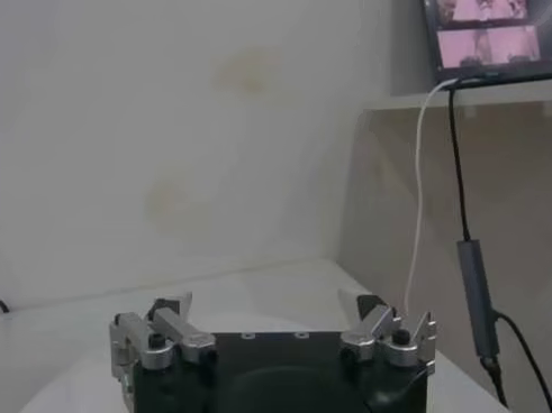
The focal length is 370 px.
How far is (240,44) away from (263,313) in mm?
392

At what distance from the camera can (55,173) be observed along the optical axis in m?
0.52

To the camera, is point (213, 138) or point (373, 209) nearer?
point (213, 138)

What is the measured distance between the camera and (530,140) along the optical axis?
28.24 inches

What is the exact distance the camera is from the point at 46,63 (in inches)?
19.04

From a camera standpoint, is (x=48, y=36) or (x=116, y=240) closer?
(x=48, y=36)

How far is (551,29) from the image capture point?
0.63 meters

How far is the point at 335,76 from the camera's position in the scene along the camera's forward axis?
606mm

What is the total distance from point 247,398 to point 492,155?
72.4cm

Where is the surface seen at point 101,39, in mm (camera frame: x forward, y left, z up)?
(497, 241, 231)

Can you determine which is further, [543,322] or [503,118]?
[543,322]

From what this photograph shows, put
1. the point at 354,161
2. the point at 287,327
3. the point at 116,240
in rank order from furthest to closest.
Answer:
the point at 354,161 → the point at 116,240 → the point at 287,327

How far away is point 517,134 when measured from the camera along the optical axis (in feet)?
2.32

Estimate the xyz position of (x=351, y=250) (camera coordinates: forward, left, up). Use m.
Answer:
(0.682, -0.135, -0.081)

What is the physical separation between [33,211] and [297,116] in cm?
42.7

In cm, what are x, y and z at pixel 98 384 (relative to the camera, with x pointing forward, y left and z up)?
(35.2, 17.7, -17.8)

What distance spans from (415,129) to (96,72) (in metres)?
0.52

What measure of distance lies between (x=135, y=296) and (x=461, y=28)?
0.65 meters

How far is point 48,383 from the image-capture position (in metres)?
0.37

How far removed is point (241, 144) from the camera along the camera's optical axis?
58.5cm

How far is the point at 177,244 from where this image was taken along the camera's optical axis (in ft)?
1.93

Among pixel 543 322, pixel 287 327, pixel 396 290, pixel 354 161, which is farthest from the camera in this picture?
pixel 543 322

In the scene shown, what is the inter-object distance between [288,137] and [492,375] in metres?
0.41
